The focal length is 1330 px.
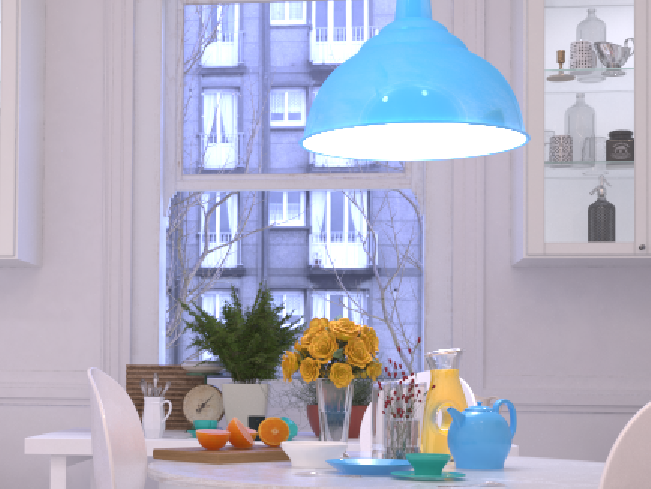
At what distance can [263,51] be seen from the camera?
5.35m

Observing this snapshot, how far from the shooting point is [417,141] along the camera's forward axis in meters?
3.66

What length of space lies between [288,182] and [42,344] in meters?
1.16

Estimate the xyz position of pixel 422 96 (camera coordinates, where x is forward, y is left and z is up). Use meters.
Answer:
(3.13, -0.22, 0.34)

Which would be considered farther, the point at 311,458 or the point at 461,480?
the point at 311,458

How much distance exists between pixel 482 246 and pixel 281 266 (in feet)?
11.5

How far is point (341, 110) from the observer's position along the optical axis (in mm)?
3199

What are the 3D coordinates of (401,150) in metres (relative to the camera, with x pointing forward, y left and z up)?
(3.66, -0.20, 0.25)

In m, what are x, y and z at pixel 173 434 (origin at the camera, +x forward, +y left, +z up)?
(4.46, 0.51, -0.64)

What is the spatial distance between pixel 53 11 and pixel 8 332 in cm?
128

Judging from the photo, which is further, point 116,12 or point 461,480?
point 116,12

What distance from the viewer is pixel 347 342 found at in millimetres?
3134

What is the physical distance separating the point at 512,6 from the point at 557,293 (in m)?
1.09

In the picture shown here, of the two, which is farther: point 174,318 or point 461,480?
point 174,318

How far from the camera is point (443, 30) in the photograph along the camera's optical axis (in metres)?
3.34

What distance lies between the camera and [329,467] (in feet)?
9.49

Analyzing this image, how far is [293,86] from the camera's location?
17.5ft

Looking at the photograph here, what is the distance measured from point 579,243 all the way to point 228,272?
13.3 feet

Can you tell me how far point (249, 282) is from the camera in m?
8.47

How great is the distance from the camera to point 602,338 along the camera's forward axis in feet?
16.6

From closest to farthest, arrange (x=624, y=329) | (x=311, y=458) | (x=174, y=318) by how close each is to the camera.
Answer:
1. (x=311, y=458)
2. (x=624, y=329)
3. (x=174, y=318)

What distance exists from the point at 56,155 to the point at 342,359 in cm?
243

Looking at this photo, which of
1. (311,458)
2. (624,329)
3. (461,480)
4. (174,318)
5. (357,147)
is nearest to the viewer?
(461,480)
